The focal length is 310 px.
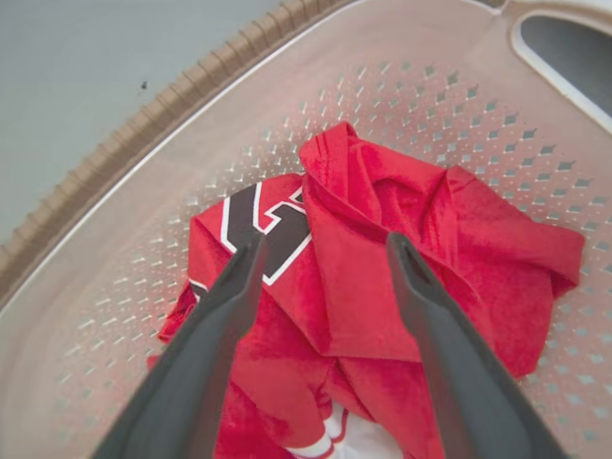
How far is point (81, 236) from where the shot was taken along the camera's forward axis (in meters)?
0.138

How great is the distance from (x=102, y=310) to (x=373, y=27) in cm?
20.2

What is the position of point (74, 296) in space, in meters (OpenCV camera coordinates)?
(-0.108, 0.032, 0.154)

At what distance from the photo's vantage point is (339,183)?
0.570 feet

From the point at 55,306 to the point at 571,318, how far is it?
262mm

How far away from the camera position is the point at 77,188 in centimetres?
12.1

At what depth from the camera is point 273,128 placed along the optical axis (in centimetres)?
18.1

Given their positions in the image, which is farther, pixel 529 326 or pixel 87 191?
pixel 529 326

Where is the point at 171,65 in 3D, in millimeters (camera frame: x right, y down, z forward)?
(-123, -151, 291)

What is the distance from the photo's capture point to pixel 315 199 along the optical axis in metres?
0.173

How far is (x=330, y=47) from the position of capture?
151mm

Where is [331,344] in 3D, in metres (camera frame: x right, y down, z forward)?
(0.013, 0.057, 0.155)

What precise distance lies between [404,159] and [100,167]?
0.152 m

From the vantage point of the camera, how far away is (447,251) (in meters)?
0.170

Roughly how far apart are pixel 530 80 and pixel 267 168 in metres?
0.150

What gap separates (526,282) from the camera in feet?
0.555

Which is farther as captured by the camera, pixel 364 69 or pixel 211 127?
pixel 364 69

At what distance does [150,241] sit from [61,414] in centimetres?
9.0

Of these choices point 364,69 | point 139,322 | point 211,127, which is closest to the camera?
point 211,127

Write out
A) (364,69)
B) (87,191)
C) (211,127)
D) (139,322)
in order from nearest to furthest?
1. (87,191)
2. (211,127)
3. (364,69)
4. (139,322)

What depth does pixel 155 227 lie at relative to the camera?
0.560 ft

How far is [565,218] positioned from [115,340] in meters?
0.271

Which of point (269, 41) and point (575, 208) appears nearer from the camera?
point (269, 41)
